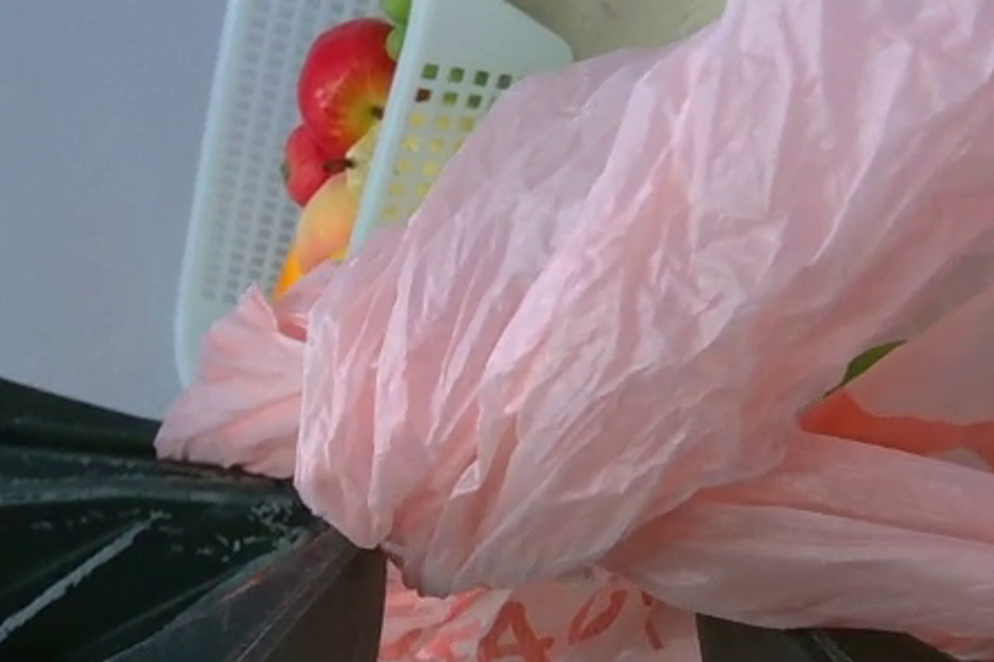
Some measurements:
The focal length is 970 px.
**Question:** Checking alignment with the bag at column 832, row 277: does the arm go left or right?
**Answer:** right

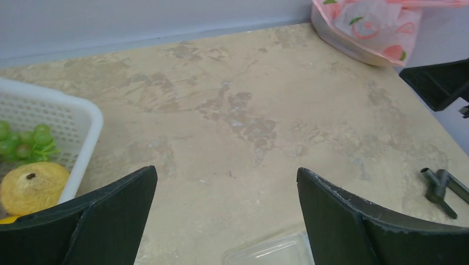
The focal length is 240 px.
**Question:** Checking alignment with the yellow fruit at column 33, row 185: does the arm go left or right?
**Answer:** left

